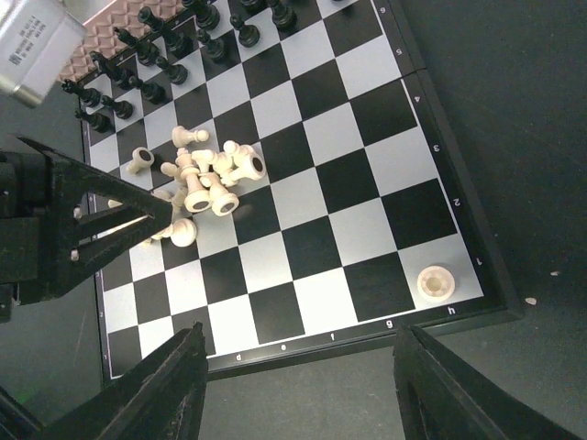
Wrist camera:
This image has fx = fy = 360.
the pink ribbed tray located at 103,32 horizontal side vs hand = left
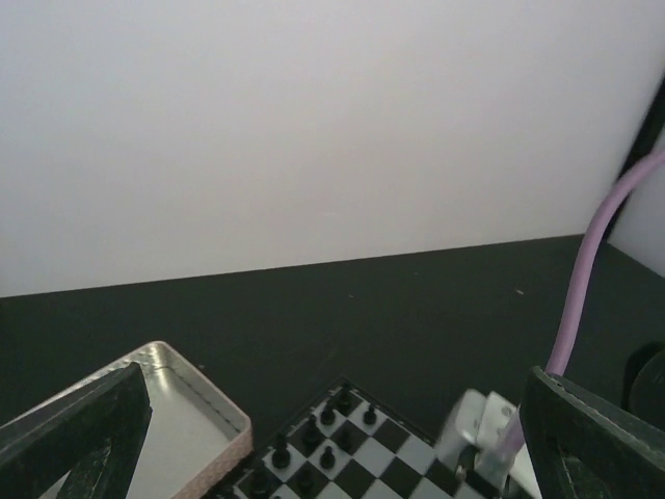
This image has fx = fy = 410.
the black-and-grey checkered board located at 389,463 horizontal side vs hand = right
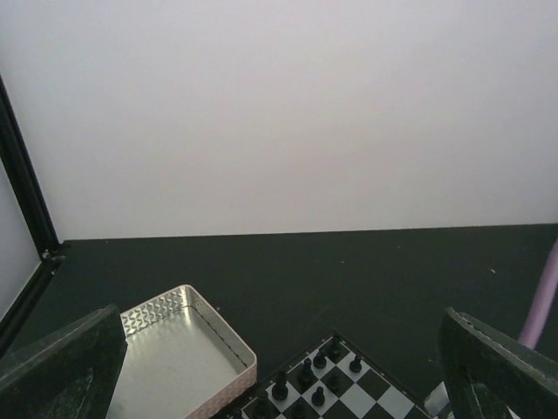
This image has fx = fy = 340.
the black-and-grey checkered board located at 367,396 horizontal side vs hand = right
